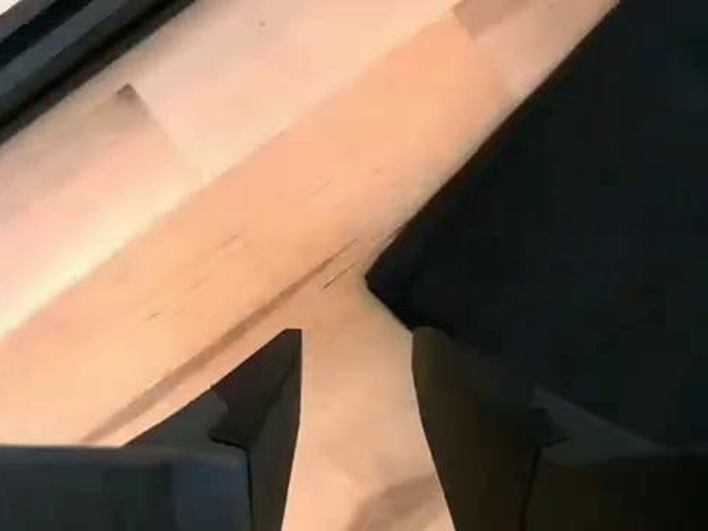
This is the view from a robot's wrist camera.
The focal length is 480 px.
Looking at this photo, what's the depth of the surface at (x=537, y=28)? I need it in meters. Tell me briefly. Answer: In camera coordinates, the surface at (x=537, y=28) has a depth of 0.166 m.
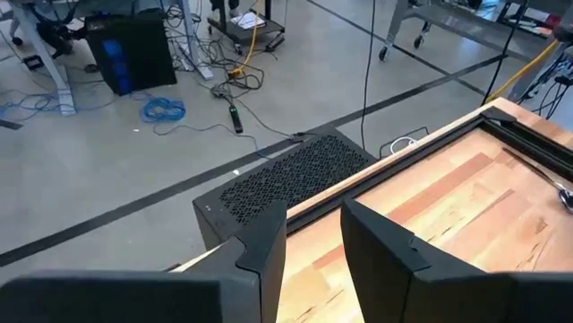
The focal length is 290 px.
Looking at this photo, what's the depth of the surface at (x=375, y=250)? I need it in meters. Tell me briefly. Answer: In camera coordinates, the surface at (x=375, y=250) has a depth of 0.074 m.
